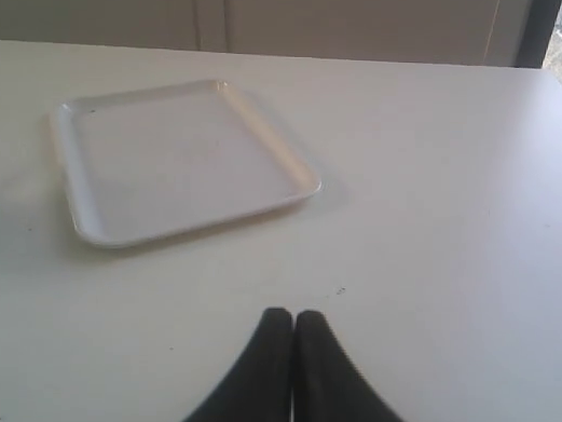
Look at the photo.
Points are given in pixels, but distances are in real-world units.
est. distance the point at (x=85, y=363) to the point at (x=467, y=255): 10.4 in.
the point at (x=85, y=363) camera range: 12.3 in.
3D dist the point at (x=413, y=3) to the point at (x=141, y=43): 14.9 in.
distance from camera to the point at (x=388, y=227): 16.2 in.
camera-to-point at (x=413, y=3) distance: 28.0 in.
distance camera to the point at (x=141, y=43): 29.5 in.
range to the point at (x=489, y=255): 15.2 in.
